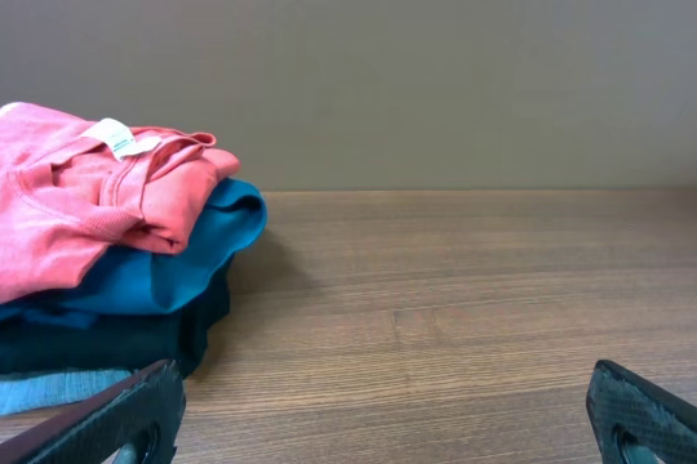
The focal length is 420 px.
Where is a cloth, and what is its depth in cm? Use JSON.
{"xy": [10, 393], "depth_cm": 27.0}
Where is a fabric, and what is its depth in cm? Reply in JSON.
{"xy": [20, 347], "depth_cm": 25.0}
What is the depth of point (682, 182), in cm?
72.1
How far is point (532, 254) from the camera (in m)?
0.494
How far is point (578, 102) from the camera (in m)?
0.612
